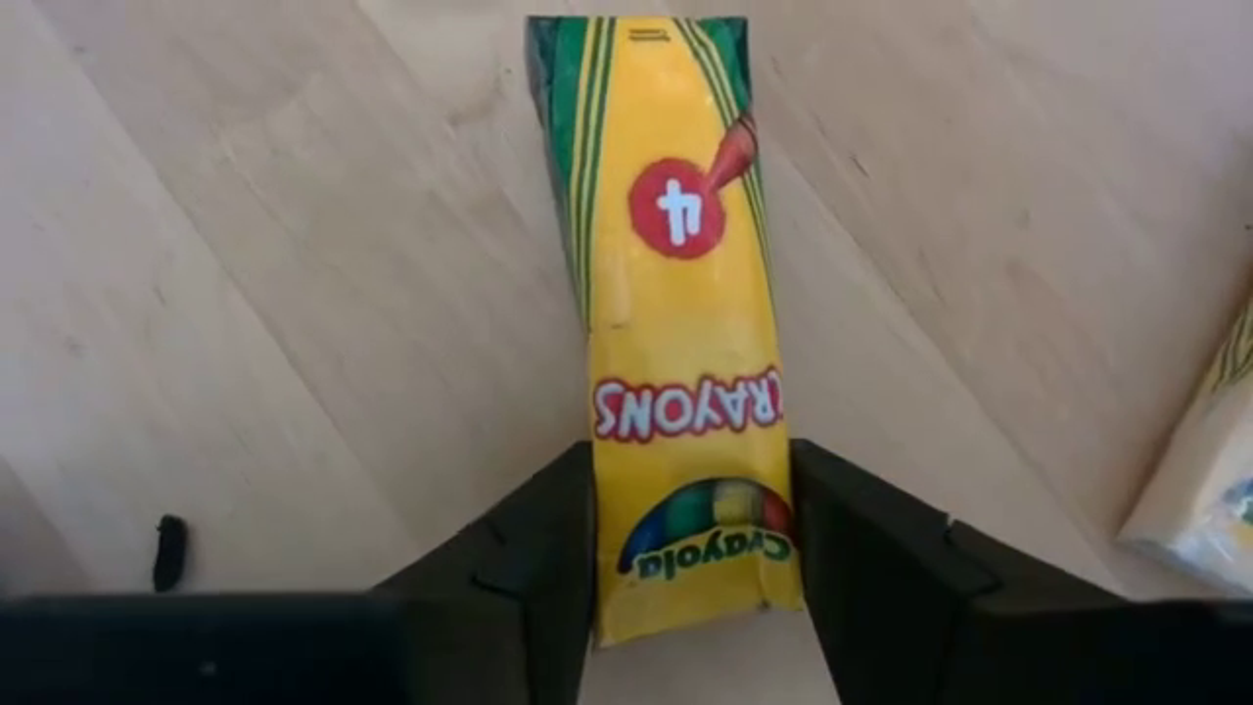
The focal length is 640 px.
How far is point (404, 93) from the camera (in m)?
0.113
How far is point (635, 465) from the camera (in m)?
0.087
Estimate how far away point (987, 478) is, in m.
0.108
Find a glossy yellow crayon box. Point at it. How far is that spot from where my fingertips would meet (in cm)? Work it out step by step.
Where the fingertips would meet: at (691, 463), depth ≈ 10.9 cm
Glossy yellow crayon box: at (637, 77), depth ≈ 9.1 cm
Forward = object depth − fingertip depth = 9.1 − 10.9 = -1.8 cm
Right of the fingertips ≈ -0.9 cm
Down from the fingertips ≈ -5.8 cm
Distance = √(forward² + right² + down²) = √((-1.8)² + (-0.9)² + (-5.8)²) = 6.1 cm
